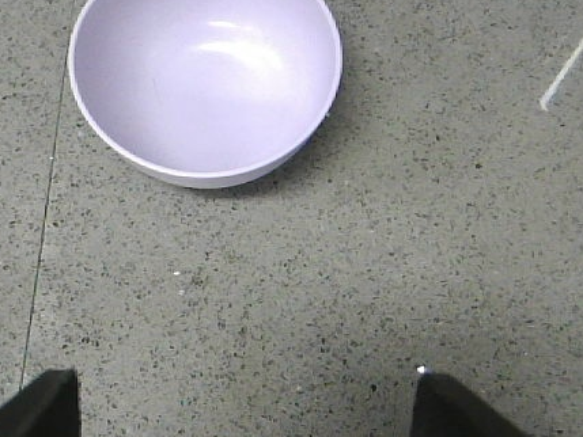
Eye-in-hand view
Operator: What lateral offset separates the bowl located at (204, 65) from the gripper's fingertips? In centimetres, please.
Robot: Left 2.4cm
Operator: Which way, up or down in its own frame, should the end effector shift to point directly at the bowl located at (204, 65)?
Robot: Up
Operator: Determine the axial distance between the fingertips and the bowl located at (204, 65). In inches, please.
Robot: 11.5in
